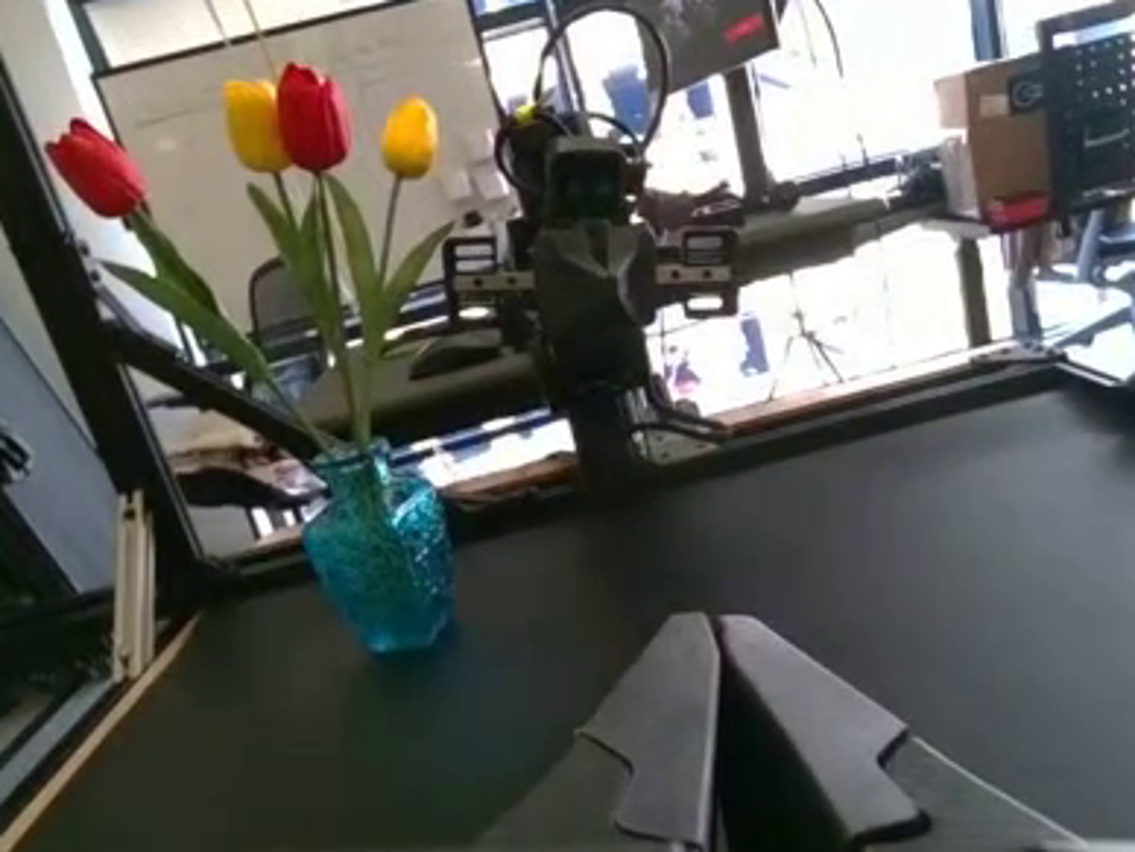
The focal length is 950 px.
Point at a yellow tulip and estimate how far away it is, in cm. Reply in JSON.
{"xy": [247, 95], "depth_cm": 45.3}
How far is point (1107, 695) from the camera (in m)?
0.390
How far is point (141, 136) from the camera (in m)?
3.145
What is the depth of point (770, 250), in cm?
113.4
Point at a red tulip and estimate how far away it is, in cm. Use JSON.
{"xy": [311, 106], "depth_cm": 44.9}
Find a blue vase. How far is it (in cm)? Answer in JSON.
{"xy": [375, 540], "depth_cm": 56.7}
